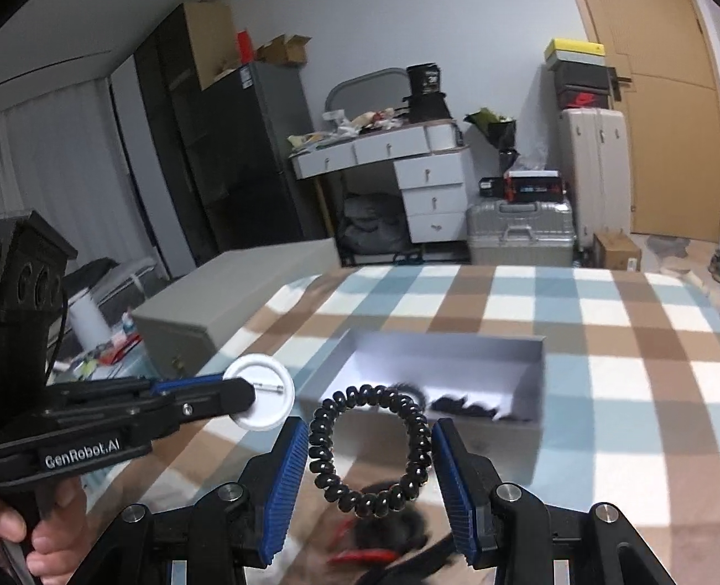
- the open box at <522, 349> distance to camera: 9.8 in
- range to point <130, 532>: 2.0 in
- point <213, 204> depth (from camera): 92.6 in
